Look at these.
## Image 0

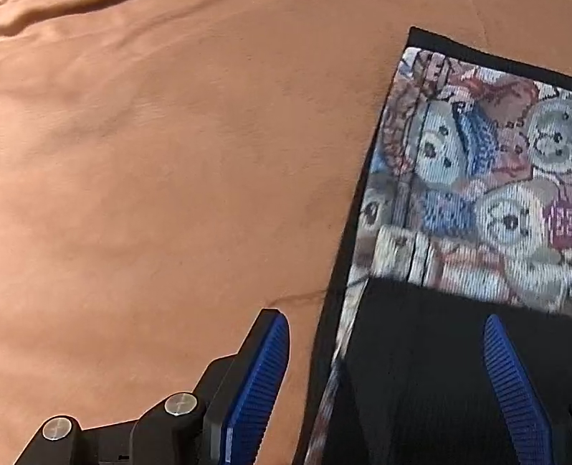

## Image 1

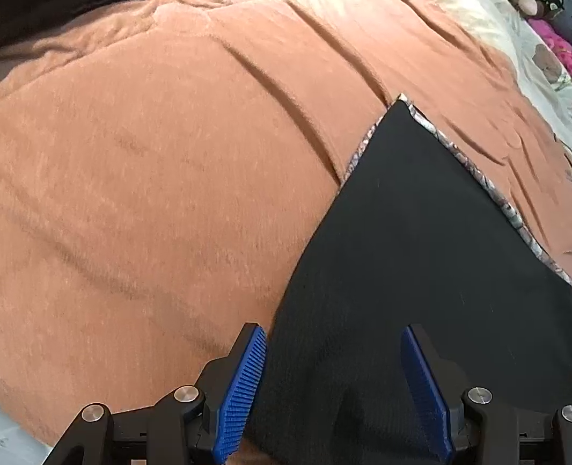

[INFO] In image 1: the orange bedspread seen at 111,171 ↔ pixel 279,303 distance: 11.0 cm.
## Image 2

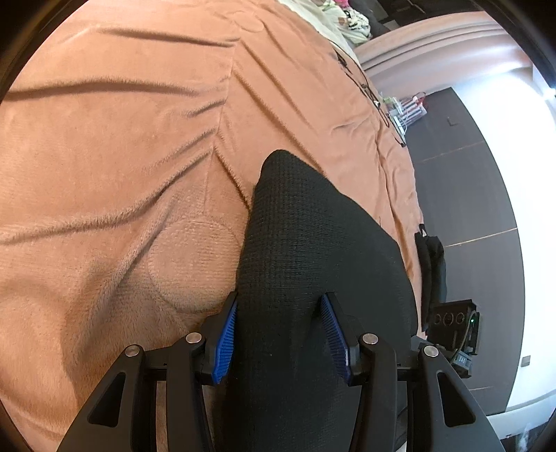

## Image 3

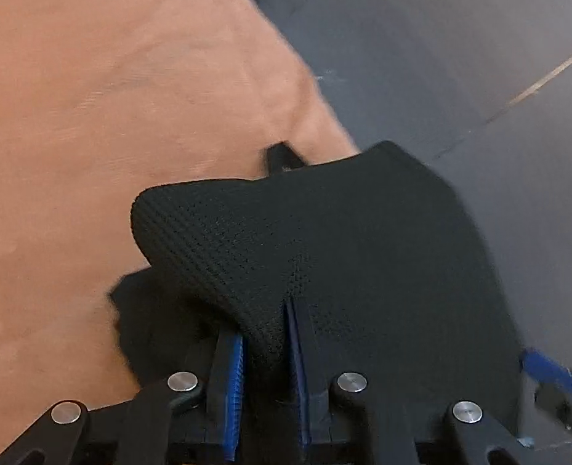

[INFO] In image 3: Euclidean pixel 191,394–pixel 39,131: 19.1 cm.
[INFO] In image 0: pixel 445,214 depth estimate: 16.4 cm.
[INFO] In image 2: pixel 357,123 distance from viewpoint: 34.8 cm.
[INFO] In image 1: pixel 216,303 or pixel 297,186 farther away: Pixel 297,186.
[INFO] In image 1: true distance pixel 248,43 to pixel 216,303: 21.8 cm.
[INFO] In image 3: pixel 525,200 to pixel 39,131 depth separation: 71.8 cm.
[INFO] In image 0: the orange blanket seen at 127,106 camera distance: 21.4 cm.
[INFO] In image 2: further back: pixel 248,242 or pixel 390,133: Pixel 390,133.
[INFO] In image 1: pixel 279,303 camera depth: 15.9 cm.
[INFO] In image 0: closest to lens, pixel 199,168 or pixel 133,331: Pixel 133,331.
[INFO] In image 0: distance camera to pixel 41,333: 17.0 cm.
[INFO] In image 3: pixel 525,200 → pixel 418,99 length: 42.9 cm.
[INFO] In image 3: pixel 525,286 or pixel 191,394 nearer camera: Pixel 191,394.
